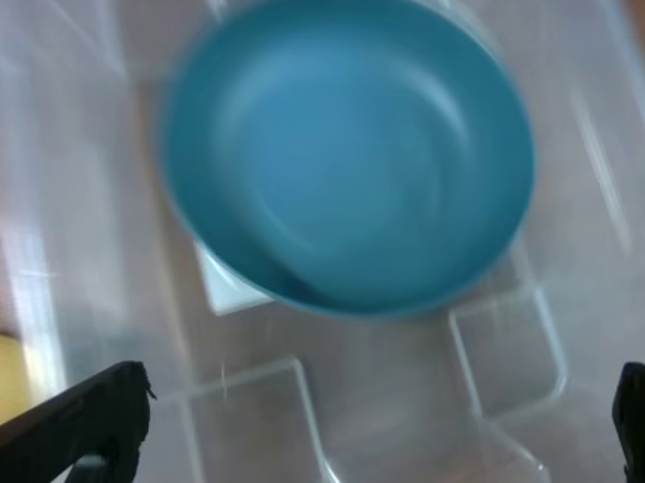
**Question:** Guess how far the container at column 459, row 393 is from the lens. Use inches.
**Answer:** The camera is 12.3 inches from the container at column 459, row 393.

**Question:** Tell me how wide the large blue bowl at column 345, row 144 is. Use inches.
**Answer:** Looks like 8.1 inches.

